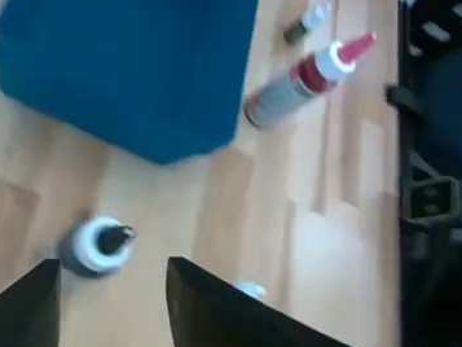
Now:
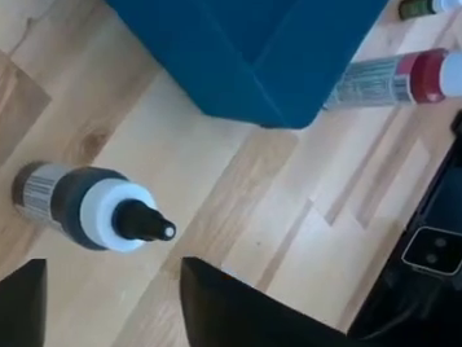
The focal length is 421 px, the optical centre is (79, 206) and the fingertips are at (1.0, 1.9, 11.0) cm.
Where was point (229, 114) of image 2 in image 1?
[176, 156]
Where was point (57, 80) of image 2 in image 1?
[41, 181]
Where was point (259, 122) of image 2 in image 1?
[198, 152]
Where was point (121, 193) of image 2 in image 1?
[99, 227]
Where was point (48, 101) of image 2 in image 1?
[39, 197]
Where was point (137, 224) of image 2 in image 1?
[116, 241]
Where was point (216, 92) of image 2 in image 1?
[158, 144]
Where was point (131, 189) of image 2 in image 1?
[106, 222]
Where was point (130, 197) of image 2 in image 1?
[107, 228]
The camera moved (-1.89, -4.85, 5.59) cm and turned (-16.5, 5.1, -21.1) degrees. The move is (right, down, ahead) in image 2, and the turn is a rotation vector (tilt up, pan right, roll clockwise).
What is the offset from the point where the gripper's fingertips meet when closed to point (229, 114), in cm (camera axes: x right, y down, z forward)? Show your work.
Match in image 1: (176, 156)
Lens distortion: small
With the camera's turn undone = (176, 156) rotated by (16.5, -5.1, 21.1) degrees = (178, 65)
Disparity in x = 178 − 229 = -51 px
Pixels from centre = 178 − 79 = 99 px
Depth = (focal length × move right − pixels from centre × move ahead) / disparity = (421 × (-1.89) − 99 × 5.59) / (-51) = (-795.69 − 553.41) / (-51) = -1349.1 / (-51) = 26.5 cm
Right of the camera = (x − centre x) × depth / focal length = (229 − 79) × 26.5 / 421 = 9.4 cm
Down from the camera = (y − centre y) × depth / focal length = (114 − 206) × 26.5 / 421 = -5.8 cm
From the fingertips = (right, down, depth) − fingertips = (9.4, -5.8, 26.5) − (1.0, 1.9, 11.0) = (8.4, -7.7, 15.5) cm
Between the fingers? no
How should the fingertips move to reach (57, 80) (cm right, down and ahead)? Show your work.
Match in image 1: (41, 181)
Lens distortion: small
With the camera's turn undone = (41, 181) rotated by (16.5, -5.1, 21.1) degrees = (36, 35)
Disparity in y = 35 − 80 = -45 px
Pixels from centre = 35 − 206 = -171 px
Depth = (focal length × move down − pixels from centre × move ahead) / disparity = (421 × (-4.85) − (-171) × 5.59) / (-45) = (-2041.85 − (-955.89)) / (-45) = -1085.96 / (-45) = 24.1 cm
Right of the camera = (x − centre x) × depth / focal length = (57 − 79) × 24.1 / 421 = -1.3 cm
Down from the camera = (y − centre y) × depth / focal length = (80 − 206) × 24.1 / 421 = -7.2 cm
From the fingertips = (right, down, depth) − fingertips = (-1.3, -7.2, 24.1) − (1.0, 1.9, 11.0) = (-2.3, -9.1, 13.1) cm
Between the fingers? no
